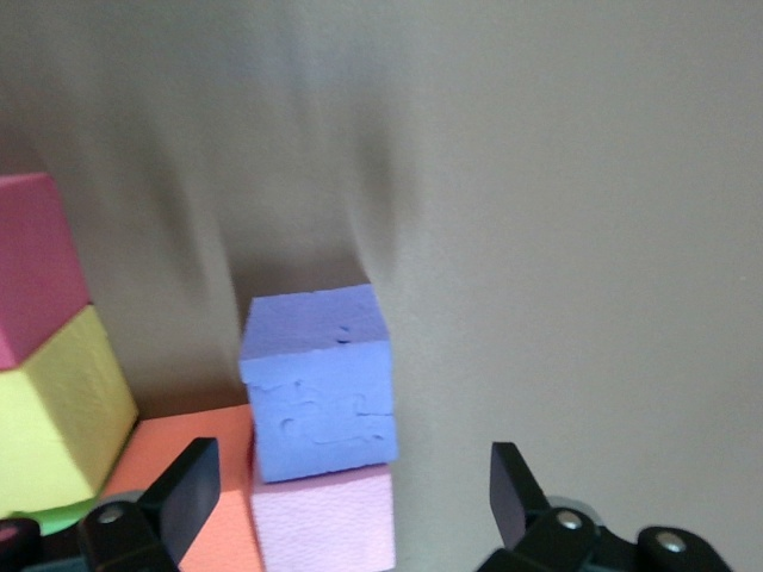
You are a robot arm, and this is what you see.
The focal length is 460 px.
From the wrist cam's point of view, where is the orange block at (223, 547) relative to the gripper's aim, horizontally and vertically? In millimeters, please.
left by 58, then down by 48
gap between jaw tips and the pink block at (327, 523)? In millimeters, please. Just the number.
44
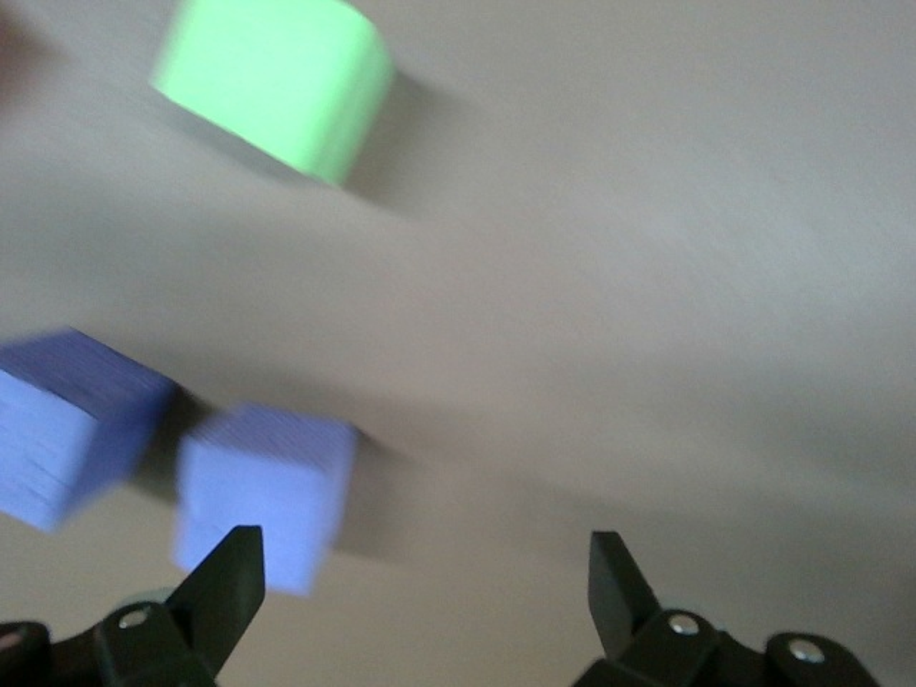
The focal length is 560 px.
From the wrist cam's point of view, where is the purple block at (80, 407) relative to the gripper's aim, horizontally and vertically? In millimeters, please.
left by 148, then up by 33
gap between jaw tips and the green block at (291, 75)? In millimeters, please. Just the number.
173
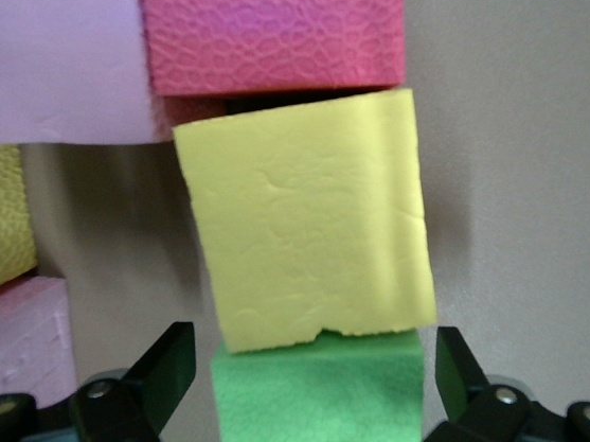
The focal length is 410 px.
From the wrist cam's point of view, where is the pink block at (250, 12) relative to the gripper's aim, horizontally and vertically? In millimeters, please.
left by 10, then up by 109
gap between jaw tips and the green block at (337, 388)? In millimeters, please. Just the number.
54
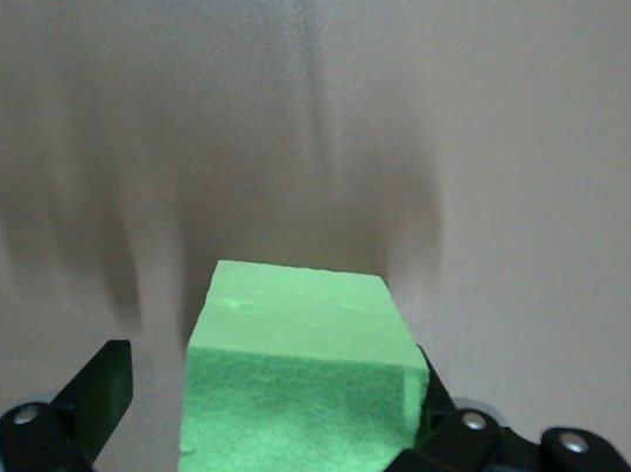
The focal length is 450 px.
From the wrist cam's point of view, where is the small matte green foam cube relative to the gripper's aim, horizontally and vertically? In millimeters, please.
right by 14, then up by 26
